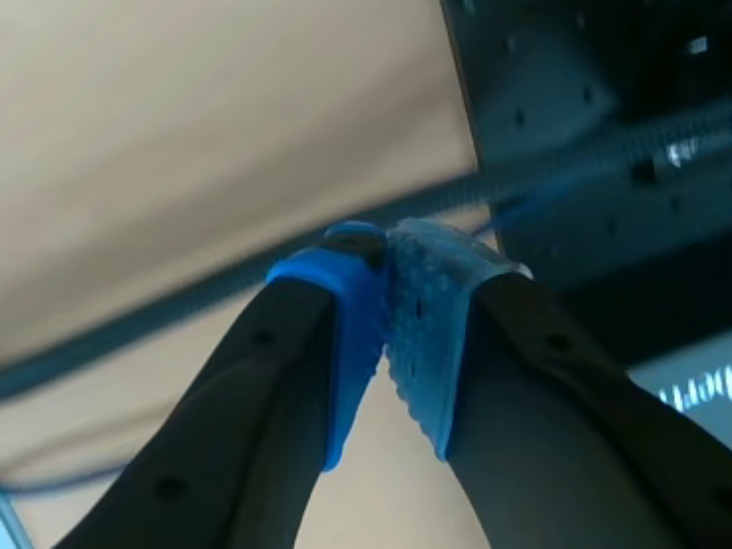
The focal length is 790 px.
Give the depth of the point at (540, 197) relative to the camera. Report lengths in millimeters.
337 mm

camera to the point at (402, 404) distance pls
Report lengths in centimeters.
37.1 cm

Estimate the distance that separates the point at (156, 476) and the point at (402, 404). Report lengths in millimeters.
306 mm

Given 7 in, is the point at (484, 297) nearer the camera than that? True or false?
true

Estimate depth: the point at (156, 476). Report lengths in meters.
0.070 m

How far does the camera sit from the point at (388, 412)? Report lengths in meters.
0.370 m

